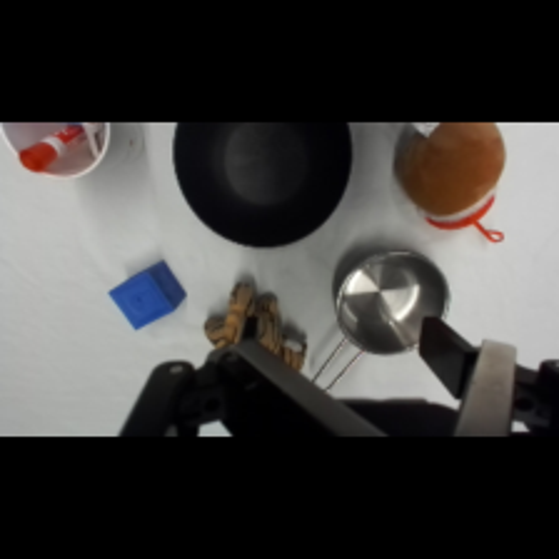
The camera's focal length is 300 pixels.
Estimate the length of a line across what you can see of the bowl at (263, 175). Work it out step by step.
Actual size ≈ 17.1 cm
Edge pixels: (180, 184), (345, 184)
Size in the image = 345 - 180 = 165 px
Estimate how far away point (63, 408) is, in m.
0.453
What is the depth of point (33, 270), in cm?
39.0
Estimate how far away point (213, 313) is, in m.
0.413
